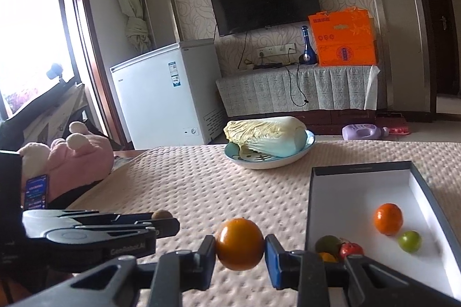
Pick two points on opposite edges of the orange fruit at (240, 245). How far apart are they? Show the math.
Physical span ≈ 2.7 cm
Edge pixels: (239, 217), (241, 270)
Apparent span = √((241 - 239)² + (270 - 217)²) = 53 px
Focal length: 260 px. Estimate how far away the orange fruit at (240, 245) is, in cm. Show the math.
Depth = focal length · physical span / apparent span = 260 · 2.7 / 53 = 13.2 cm
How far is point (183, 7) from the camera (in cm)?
217.3
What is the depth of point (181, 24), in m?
2.277
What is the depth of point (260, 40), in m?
2.088
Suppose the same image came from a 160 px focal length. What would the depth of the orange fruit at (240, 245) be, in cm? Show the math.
Depth = focal length · physical span / apparent span = 160 · 2.7 / 53 = 8.2 cm
